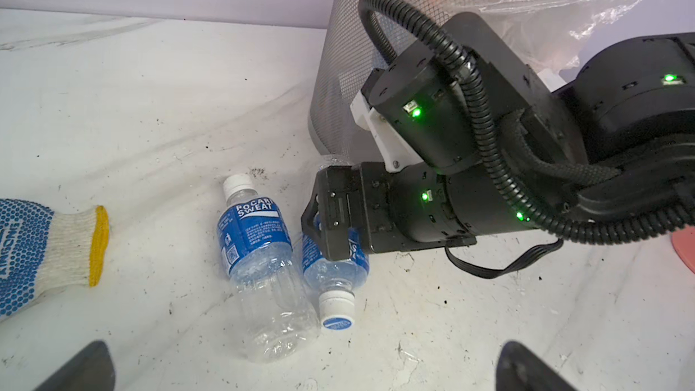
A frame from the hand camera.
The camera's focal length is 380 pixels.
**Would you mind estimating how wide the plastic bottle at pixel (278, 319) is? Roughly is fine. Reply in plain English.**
Side to side, the width of the plastic bottle at pixel (278, 319) is about 6 cm.

